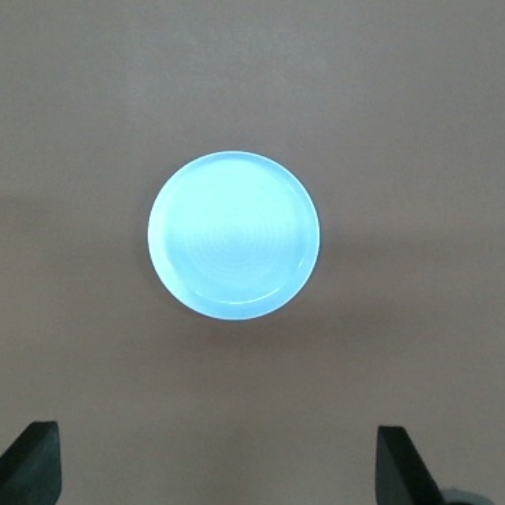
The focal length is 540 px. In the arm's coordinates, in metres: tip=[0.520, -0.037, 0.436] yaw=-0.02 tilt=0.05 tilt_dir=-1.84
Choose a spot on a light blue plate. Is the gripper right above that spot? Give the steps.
Light blue plate: pixel (235, 232)
Going straight down, the gripper lands at: (249, 231)
Error right in the picture ≈ -0.016 m
Error up in the picture ≈ 0.000 m
Picture right, in the arm's axes = (cos(yaw), sin(yaw)) = (cos(-0.02), sin(-0.02)) = (1.000, -0.020)
Picture up, in the arm's axes = (-sin(yaw), cos(yaw)) = (0.020, 1.000)
Move = error right × picture right + error up × picture up = -0.016 × (1.000, -0.020) + 0.000 × (0.020, 1.000) = (-0.016, 0.000) m
Target = tip + move = (0.520, -0.037) + (-0.016, 0.000) = (0.504, -0.037) m
Distance to move = √((-0.016)² + 0.000²) = 0.016 m
Lined up (within 0.02 m)? 0.016 < 0.02, so yes
